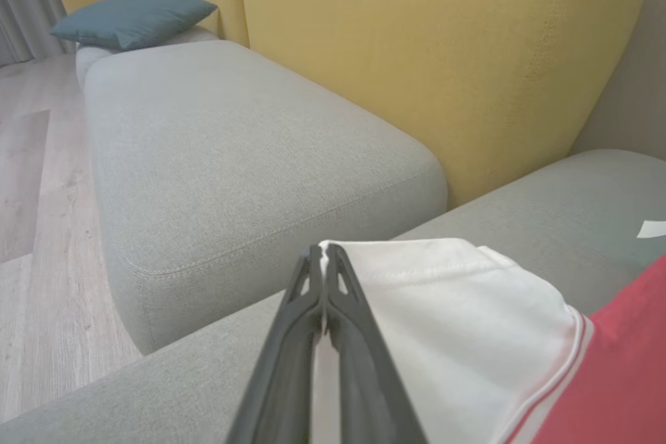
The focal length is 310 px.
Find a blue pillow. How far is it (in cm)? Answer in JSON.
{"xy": [129, 22], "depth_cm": 109.9}
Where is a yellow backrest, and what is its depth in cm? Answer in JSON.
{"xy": [477, 61], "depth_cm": 49.6}
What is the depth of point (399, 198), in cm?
51.2
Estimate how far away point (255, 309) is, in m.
0.324
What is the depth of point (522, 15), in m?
0.425
